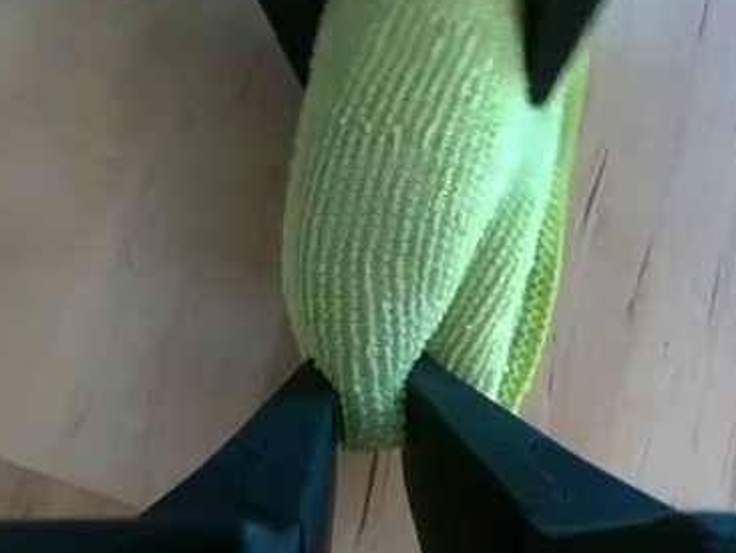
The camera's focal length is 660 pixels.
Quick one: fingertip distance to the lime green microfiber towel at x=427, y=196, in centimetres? approximately 3.5 centimetres
